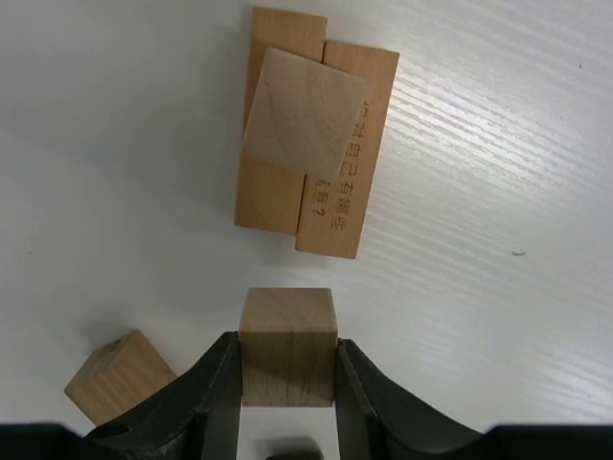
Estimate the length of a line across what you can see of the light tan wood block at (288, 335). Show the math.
True size: about 3.9 cm
Edges: (288, 289), (288, 405)
Apparent size = 405 - 289 = 116 px
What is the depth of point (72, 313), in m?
0.21
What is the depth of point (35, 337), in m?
0.22
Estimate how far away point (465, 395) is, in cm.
22.2
